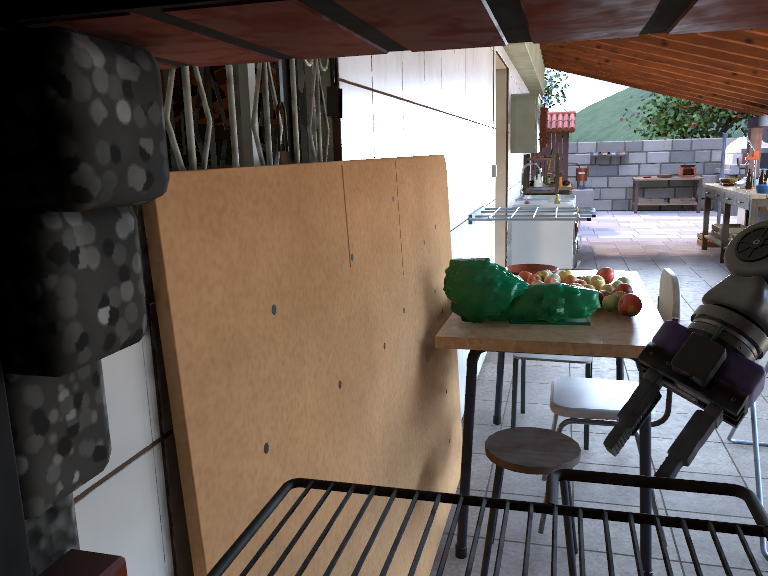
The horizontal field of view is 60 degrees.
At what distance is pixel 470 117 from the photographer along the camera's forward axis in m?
3.454

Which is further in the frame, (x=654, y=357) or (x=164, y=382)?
(x=164, y=382)

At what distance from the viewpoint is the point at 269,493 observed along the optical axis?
103.0 centimetres

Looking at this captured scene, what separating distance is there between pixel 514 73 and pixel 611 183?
29.064 feet

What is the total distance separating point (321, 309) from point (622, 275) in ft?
6.819

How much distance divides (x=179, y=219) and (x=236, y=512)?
0.416m

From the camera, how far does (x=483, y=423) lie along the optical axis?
334.5 centimetres

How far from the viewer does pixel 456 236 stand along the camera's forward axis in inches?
121.66

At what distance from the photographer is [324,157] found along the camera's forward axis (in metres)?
1.405

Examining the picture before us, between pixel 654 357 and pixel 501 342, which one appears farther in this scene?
pixel 501 342

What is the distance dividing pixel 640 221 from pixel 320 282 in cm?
1216.1

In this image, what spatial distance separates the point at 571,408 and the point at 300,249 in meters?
1.436

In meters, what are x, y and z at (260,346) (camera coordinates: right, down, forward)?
(-0.188, 0.089, 1.013)

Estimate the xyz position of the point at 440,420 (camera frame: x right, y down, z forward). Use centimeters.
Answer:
(20.3, 47.7, 239.4)

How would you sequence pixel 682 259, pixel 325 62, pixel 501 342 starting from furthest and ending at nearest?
pixel 682 259, pixel 501 342, pixel 325 62

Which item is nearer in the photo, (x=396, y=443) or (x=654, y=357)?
(x=654, y=357)

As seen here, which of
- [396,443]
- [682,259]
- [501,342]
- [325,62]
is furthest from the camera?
[682,259]

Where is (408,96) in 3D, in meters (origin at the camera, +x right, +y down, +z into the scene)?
(0.076, -0.598, 2.076)

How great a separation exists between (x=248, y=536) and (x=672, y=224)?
12436mm

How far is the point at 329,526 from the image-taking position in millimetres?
490

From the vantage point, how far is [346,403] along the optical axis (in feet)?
4.575

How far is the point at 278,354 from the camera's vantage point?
1.075 meters

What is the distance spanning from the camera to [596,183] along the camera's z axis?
14.476 m
